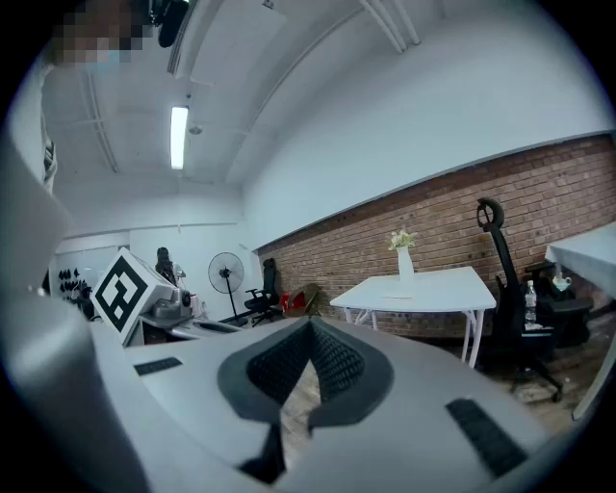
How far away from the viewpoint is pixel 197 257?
2621mm

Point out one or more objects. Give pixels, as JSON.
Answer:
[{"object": "similar glasses-case strip", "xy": [397, 298]}]

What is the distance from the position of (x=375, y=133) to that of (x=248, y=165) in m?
2.75

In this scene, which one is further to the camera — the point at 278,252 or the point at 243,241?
the point at 243,241

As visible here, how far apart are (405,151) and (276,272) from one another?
2.67 meters

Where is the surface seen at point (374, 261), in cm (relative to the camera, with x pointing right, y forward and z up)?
(63.8, 135.5, -16.7)

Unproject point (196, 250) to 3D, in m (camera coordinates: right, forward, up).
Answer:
(-2.415, 2.637, -0.135)

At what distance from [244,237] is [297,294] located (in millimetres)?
2094

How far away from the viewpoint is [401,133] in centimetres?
90.6

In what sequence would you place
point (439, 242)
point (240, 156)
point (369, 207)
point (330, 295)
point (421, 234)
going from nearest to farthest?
point (439, 242) < point (421, 234) < point (369, 207) < point (330, 295) < point (240, 156)

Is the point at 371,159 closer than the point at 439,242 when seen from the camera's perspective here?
No

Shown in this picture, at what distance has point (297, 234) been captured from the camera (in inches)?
86.30

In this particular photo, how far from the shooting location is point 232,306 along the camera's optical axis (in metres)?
2.61

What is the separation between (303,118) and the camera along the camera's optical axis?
166.9 cm

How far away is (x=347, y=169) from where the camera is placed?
1326 mm

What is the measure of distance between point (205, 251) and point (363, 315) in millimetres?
3206

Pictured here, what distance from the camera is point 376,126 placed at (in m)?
1.04

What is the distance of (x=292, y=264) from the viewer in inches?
93.58
